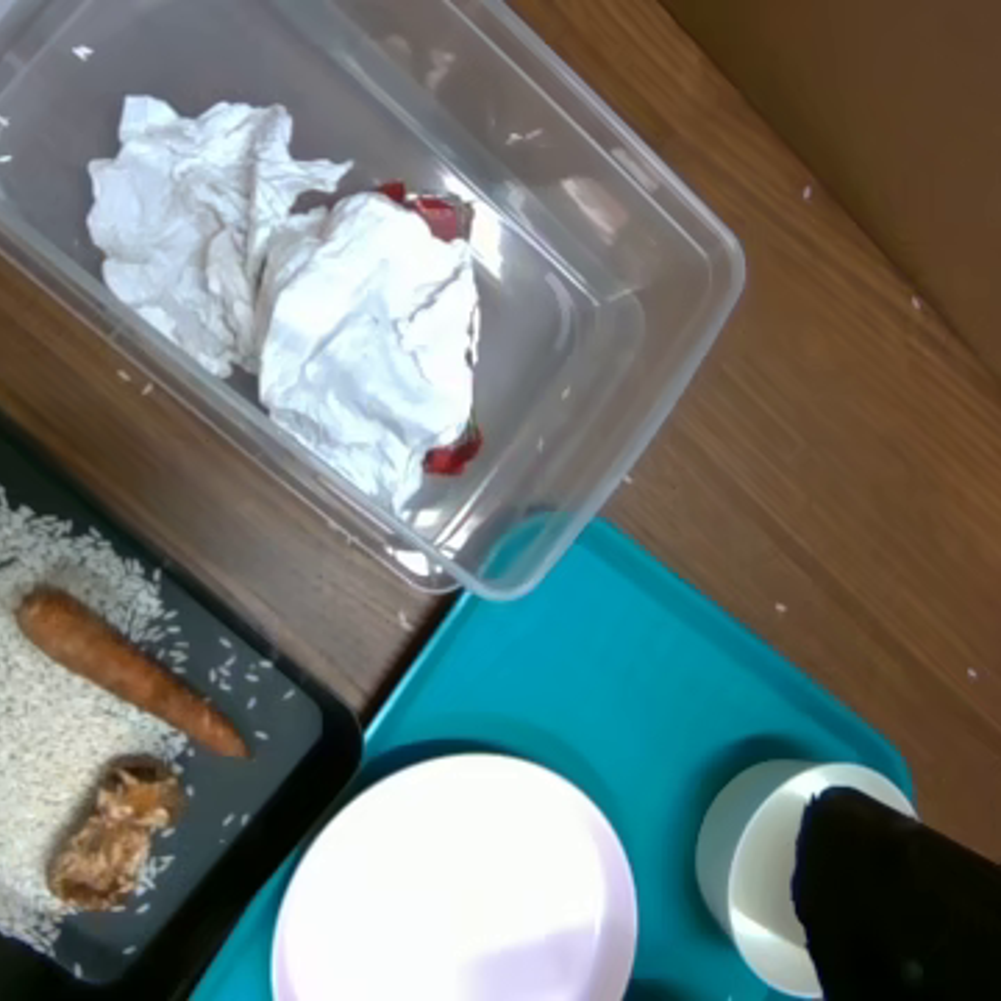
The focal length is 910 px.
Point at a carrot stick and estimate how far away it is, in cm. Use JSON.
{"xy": [68, 629], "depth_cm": 38.4}
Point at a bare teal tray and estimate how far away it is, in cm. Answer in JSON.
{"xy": [599, 679], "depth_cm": 47.3}
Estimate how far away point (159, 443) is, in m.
0.42
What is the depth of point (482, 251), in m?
0.45
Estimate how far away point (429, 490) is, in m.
0.44
